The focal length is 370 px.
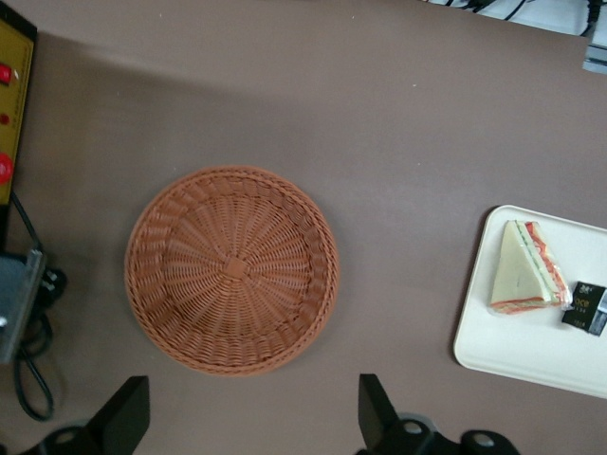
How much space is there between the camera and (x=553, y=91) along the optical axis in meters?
0.574

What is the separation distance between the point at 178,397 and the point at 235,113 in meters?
0.442

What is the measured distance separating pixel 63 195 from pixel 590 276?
2.730 feet

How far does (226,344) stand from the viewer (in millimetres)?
540

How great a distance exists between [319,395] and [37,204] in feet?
1.685

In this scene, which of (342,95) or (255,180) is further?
(342,95)

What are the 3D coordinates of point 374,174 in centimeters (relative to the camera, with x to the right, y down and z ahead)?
(10.4, -8.8, 56.5)

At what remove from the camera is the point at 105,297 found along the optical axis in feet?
1.803

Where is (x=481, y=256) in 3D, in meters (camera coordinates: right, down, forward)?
(0.277, 0.038, 0.580)

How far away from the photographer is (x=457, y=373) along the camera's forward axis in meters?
0.589

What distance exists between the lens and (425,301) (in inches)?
22.86

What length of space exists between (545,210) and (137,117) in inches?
25.54

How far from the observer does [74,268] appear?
54.5 cm

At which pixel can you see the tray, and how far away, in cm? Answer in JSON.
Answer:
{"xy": [531, 356], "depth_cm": 59.3}

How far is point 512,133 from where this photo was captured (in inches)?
22.62

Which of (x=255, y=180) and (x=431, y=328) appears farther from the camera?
(x=431, y=328)

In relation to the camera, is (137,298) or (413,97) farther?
(413,97)

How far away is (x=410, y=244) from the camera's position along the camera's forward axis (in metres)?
0.574
